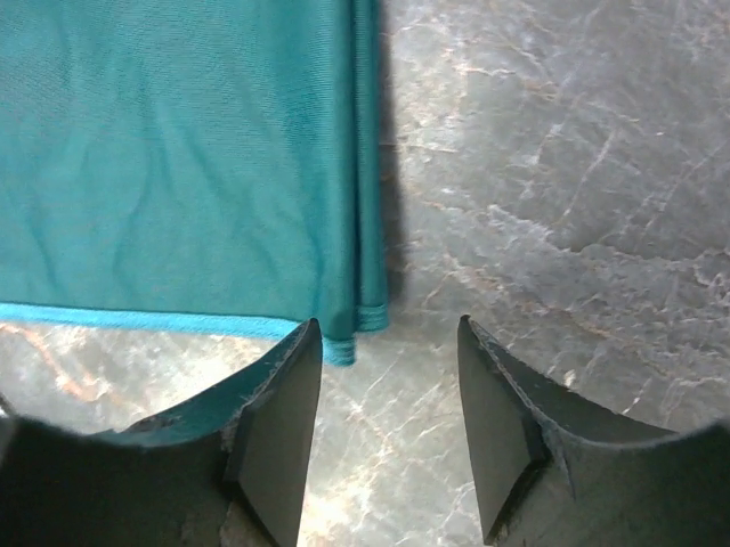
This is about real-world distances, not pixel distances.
[INFO] point-to-point distance point x=338, y=95–point x=692, y=457: 6 in
[INFO] point x=130, y=141 depth value: 8 in
[INFO] farther object (point x=692, y=457 | point x=338, y=95): Point x=338, y=95
[INFO] nearer item, point x=650, y=119 vs point x=81, y=40: Point x=650, y=119
[INFO] measured distance point x=46, y=163 to point x=81, y=40: 2 in
